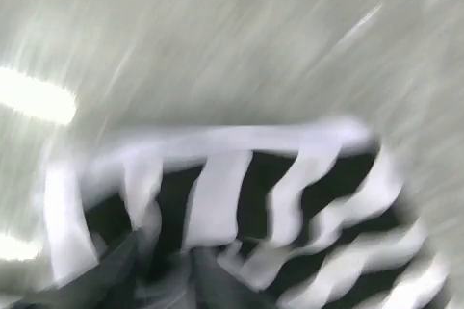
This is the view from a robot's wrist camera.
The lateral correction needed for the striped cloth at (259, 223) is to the right.
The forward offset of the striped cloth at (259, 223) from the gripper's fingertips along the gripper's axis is 1.9 cm.
